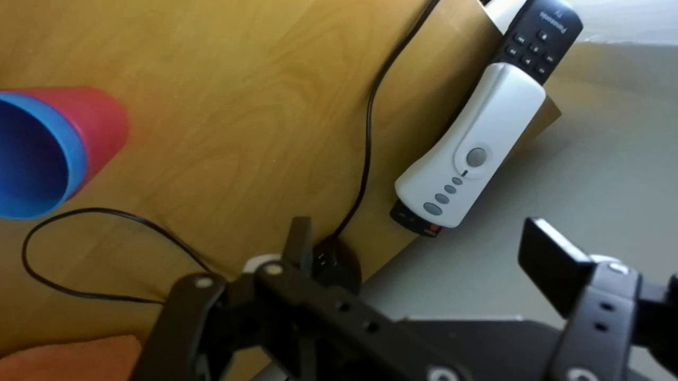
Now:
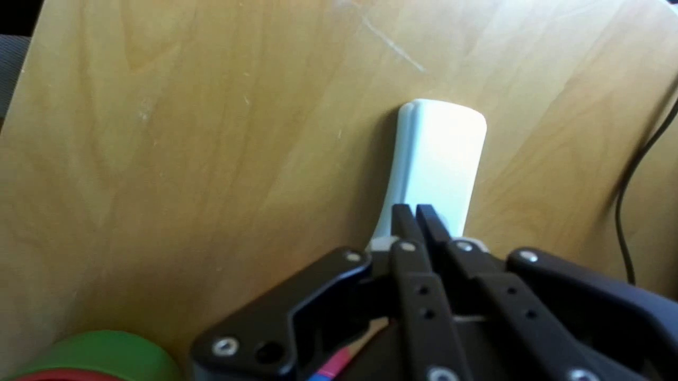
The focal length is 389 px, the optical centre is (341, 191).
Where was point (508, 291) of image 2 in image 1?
on the gripper
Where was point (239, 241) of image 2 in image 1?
[52, 28]
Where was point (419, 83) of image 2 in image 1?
out of view
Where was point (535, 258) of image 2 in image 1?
on the gripper
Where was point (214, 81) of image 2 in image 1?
out of view
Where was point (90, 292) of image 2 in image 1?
out of view
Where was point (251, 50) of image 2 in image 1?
out of view
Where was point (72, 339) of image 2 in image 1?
out of view
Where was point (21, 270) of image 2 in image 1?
out of view
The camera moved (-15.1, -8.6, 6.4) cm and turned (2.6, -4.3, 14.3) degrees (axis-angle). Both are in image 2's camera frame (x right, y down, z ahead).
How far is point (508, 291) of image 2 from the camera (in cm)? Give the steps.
Match in image 1: it moves with the camera, so can't triangulate
Depth ≈ 9.7 cm
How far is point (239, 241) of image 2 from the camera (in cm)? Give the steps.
Match in image 1: (52, 28)
Lens distortion: small
With the camera's turn undone = (52, 28) rotated by (-2.6, 4.3, -14.3) degrees = (72, 124)
Disparity in x = 72 - 239 = -167 px
Pixels from centre = 72 - 341 = -269 px
Depth = (focal length × move right - pixels from centre × move ahead) / disparity = (389 × (-15.1) - (-269) × 6.4) / (-167) = (-5873.9 - (-1721.6)) / (-167) = -4152.3 / (-167) = 24.9 cm
